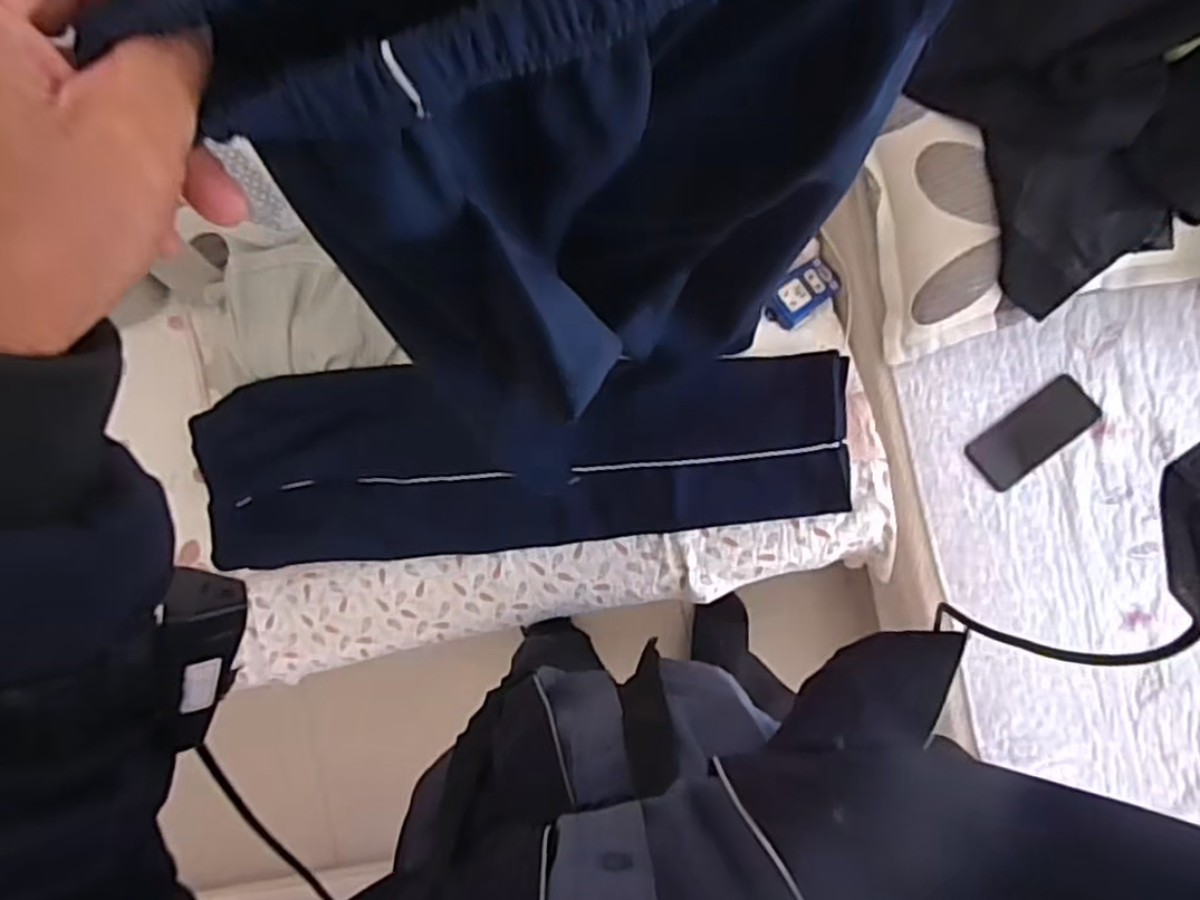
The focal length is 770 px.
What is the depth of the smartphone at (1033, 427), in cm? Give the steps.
Edge pixels: (976, 473), (1085, 391)
True size parallel to the image plane: about 17.0 cm
Size in the image = sqrt((1085 - 976)^2 + (473 - 391)^2) = 136 px
Distance = focal length * true size / size in the image = 770 * 17.0 / 136 = 96.2 cm
